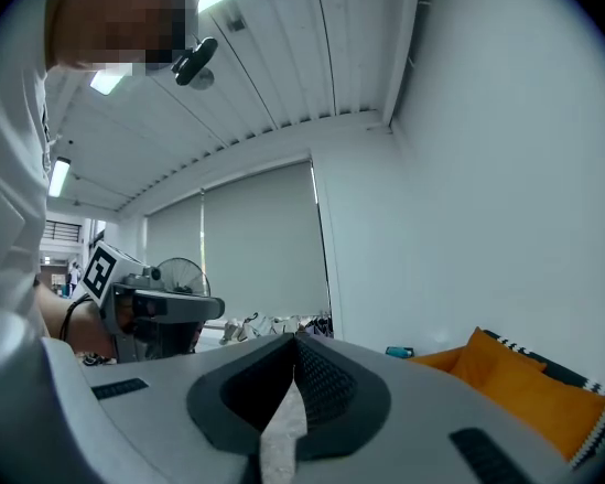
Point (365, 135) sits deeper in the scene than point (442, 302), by 0.55 metres.
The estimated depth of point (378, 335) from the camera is 1.46 metres.
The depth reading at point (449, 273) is 1.17 metres.
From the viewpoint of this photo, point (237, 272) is 1.99 metres away.
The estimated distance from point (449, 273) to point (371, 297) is 0.74 metres.
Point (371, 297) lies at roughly 1.53 metres from the camera.
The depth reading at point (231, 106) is 1.42 metres.
